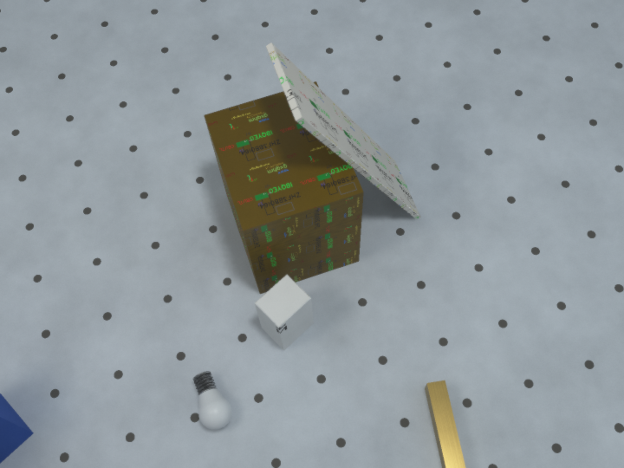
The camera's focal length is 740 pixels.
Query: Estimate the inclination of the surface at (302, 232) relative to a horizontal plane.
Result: Roughly 90 degrees
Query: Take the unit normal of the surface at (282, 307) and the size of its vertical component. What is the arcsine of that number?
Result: Roughly 90 degrees
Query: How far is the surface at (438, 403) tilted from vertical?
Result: Roughly 90 degrees
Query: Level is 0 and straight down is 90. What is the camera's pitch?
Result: Roughly 65 degrees
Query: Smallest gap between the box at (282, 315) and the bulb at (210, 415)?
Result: Roughly 6.0 centimetres
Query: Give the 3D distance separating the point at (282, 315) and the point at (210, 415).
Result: Roughly 10.3 centimetres
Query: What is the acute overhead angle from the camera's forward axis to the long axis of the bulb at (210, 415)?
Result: Roughly 19 degrees
